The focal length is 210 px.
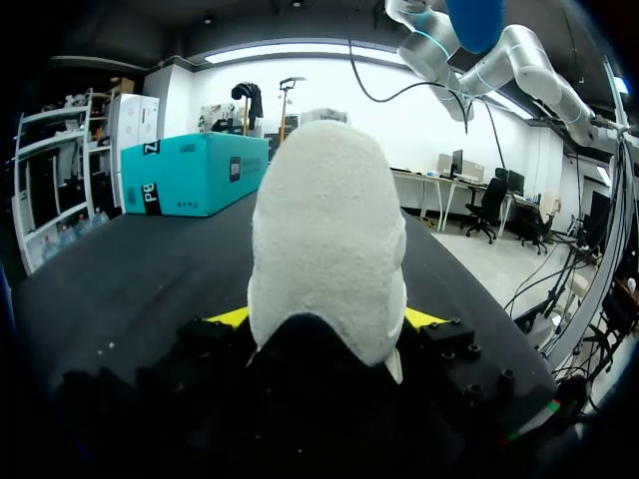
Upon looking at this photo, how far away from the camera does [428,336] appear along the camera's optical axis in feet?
0.21

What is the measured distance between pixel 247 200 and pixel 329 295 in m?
0.47

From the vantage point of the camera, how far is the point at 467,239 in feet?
8.05

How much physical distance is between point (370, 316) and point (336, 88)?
3.29 m

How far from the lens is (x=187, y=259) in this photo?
209 mm

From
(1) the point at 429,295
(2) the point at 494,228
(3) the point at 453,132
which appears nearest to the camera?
(1) the point at 429,295

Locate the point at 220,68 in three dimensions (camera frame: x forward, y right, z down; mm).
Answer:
(2379, -1760, -2809)

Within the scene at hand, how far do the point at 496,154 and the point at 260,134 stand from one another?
13.405ft

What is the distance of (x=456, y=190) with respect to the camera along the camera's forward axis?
9.561 ft

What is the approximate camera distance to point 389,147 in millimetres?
2840

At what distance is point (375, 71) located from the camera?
2391 millimetres

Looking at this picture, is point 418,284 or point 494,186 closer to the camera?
point 418,284

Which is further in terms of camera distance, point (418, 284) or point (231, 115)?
point (231, 115)

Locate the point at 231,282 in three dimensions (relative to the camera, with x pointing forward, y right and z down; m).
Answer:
(0.182, -0.088, 0.046)

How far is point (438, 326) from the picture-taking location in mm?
70

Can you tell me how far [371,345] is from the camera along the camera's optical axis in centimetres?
6.7

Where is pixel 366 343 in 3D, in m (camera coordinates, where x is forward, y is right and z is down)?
(0.066, 0.015, 0.039)

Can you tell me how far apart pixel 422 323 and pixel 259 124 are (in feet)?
9.81

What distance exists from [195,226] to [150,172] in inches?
7.00

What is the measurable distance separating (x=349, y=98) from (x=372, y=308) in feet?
10.64

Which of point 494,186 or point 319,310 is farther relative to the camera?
point 494,186

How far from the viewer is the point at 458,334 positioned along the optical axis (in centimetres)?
6.0

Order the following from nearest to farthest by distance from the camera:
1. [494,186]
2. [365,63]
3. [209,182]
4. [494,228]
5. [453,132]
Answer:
[209,182] → [494,186] → [365,63] → [453,132] → [494,228]
